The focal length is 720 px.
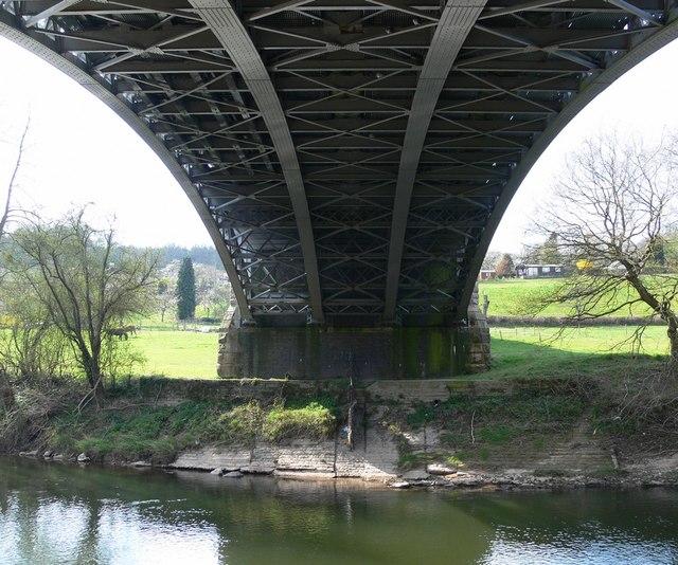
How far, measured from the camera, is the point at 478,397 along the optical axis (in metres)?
22.8

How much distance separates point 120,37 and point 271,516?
10.7m

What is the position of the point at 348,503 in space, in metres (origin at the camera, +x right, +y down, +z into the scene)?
(0.22, 5.47, 17.81)

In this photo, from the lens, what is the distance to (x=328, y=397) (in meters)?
23.9

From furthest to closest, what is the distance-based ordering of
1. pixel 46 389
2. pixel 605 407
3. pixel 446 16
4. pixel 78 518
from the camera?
pixel 46 389
pixel 605 407
pixel 78 518
pixel 446 16

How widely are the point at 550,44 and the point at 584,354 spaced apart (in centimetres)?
1467

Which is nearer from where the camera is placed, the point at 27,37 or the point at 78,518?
the point at 27,37

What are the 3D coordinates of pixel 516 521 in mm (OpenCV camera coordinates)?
(3919, 5276, 15883)

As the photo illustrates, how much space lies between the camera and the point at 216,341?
4062 centimetres

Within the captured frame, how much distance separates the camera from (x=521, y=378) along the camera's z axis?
74.6ft

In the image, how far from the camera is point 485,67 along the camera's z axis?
13.4 m

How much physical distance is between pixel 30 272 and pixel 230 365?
308 inches

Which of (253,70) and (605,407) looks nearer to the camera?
(253,70)

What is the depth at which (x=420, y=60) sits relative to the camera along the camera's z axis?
524 inches

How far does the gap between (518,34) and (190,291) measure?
53.6 m

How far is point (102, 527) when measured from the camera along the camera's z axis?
15.8m

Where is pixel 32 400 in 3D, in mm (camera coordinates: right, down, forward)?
(-10669, 4109, 25016)

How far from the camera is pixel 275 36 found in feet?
41.2

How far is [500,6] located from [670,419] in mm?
13433

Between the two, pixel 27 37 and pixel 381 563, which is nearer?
pixel 27 37

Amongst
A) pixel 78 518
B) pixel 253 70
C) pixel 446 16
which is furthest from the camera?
pixel 78 518

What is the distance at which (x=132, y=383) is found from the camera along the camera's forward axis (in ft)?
86.2

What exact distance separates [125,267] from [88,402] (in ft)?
16.6
